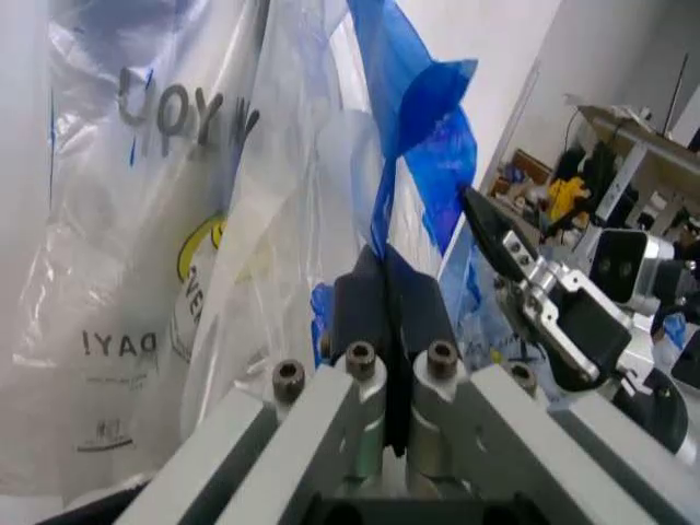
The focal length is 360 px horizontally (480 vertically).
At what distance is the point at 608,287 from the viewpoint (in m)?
0.26

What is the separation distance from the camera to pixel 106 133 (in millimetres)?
240

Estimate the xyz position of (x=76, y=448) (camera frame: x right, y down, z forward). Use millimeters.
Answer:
(-212, 108, 274)

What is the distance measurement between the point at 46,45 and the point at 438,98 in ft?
0.84

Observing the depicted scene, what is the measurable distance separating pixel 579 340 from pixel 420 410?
20.0cm

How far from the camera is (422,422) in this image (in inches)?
3.35

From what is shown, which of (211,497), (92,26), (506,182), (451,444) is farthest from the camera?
(506,182)

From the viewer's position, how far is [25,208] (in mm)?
252

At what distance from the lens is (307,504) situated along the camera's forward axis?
0.06 meters

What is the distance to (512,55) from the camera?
56.2 cm

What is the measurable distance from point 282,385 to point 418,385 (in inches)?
1.28

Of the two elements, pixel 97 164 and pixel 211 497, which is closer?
pixel 211 497

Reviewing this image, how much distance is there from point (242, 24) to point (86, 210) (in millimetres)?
149

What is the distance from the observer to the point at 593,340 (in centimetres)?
22.9

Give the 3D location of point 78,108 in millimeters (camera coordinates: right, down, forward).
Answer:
(-182, -79, 237)

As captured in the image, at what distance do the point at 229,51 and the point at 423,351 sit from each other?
0.25m

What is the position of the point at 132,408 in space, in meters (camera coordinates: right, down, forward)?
(-0.177, 0.089, 0.290)

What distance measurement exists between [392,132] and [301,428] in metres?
0.09

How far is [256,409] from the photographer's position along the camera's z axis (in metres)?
0.07

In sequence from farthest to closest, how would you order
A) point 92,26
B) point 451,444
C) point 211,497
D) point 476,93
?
point 476,93 > point 92,26 > point 451,444 > point 211,497

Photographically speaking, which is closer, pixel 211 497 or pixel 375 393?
pixel 211 497

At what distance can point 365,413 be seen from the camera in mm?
85

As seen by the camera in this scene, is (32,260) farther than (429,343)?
Yes
